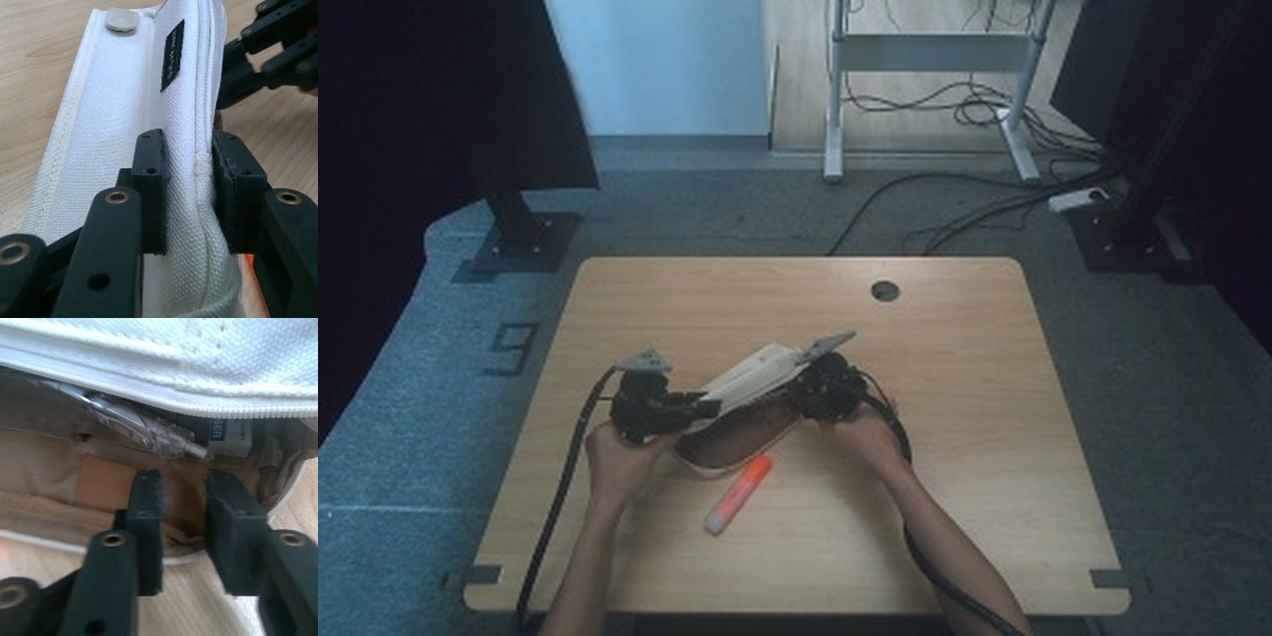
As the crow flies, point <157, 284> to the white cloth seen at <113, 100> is fourteen centimetres.
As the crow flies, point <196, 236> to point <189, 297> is two centimetres.
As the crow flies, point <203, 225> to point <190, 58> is nine centimetres.
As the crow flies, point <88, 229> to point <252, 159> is five centimetres.
